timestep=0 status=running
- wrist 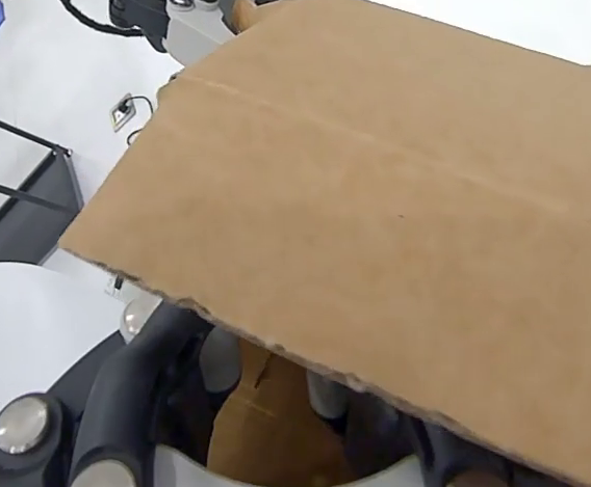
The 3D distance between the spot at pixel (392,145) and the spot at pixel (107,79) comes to 86 inches.
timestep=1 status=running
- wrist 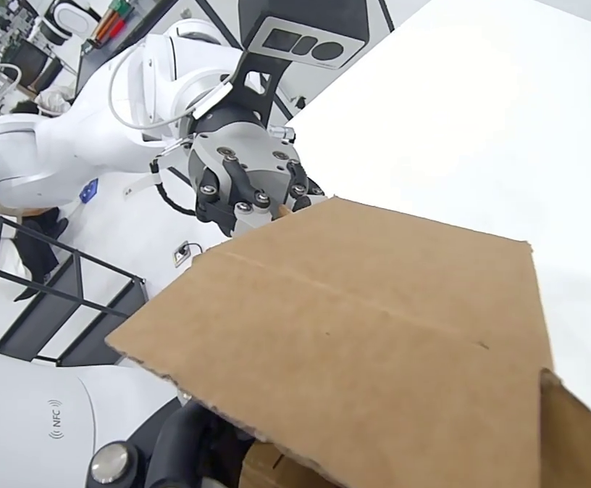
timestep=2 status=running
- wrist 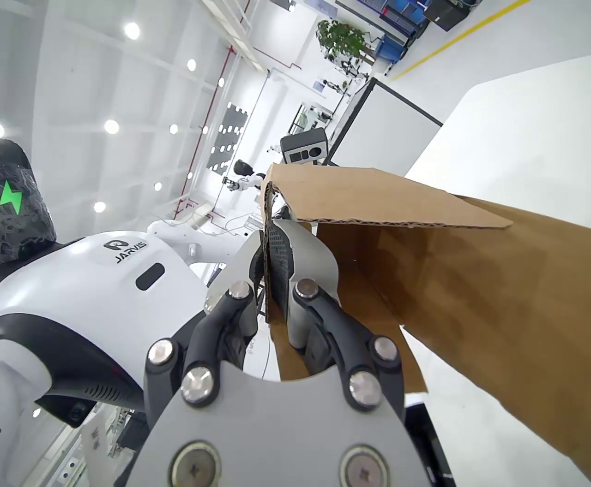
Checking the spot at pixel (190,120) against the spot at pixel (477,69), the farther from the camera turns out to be the spot at pixel (190,120).
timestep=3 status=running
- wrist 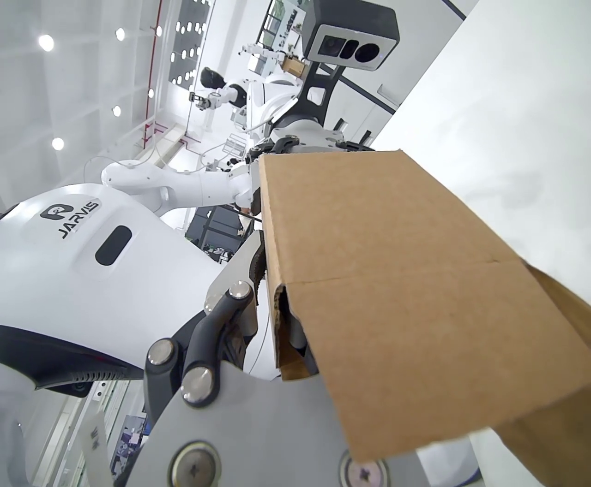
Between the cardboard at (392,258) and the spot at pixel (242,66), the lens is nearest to the cardboard at (392,258).
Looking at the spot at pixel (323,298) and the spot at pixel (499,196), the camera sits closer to the spot at pixel (323,298).
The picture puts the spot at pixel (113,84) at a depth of 171 inches.
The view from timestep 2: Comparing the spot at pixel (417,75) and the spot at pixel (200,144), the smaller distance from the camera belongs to the spot at pixel (417,75).
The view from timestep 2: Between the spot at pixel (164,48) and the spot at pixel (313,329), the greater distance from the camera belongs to the spot at pixel (164,48).
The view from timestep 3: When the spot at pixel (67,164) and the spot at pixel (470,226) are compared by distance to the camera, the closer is the spot at pixel (470,226).
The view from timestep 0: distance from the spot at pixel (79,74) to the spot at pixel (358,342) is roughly 94 inches
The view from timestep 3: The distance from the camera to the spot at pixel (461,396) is 2 inches.
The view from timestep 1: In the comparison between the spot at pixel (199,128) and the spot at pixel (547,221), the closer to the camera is the spot at pixel (199,128).
